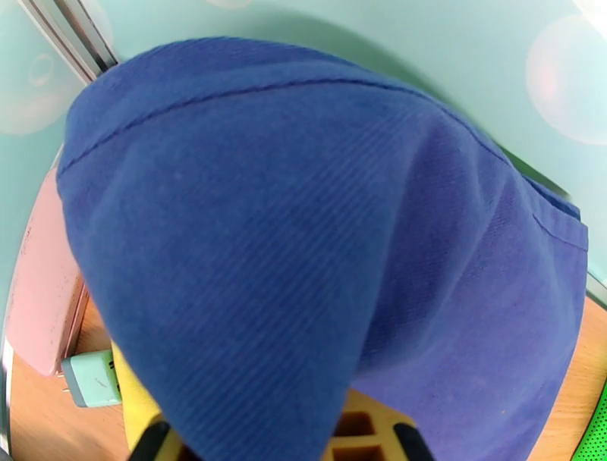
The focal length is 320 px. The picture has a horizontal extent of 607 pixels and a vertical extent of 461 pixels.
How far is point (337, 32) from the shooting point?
175 mm

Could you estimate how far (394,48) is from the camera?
0.169 m

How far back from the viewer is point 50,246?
19.0 centimetres

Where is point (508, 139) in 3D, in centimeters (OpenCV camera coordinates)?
(17.4, -7.3, 19.1)

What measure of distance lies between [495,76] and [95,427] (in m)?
0.405

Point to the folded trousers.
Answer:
[304, 227]

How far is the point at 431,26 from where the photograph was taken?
0.451 feet

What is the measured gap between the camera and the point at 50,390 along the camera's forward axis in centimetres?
19.8

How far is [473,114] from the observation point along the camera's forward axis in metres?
0.191

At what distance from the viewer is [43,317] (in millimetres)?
182

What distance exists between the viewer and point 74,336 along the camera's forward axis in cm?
19.7

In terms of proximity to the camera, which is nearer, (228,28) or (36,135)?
(228,28)

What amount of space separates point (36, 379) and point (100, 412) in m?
0.080

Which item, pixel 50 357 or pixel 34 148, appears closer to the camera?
pixel 50 357

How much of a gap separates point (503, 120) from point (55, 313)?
0.361m

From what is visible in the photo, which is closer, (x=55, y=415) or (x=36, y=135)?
(x=55, y=415)

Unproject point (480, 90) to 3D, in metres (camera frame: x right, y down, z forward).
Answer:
(0.131, -0.096, 0.165)

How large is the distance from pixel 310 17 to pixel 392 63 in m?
0.062
